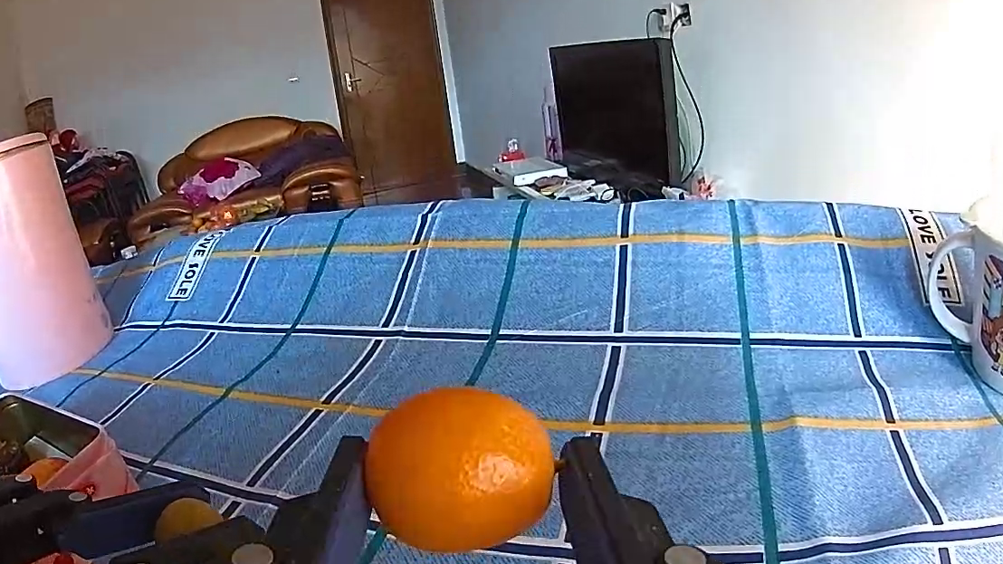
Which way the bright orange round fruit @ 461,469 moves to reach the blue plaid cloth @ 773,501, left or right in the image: right.
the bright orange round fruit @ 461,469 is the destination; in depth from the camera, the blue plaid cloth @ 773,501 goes closer
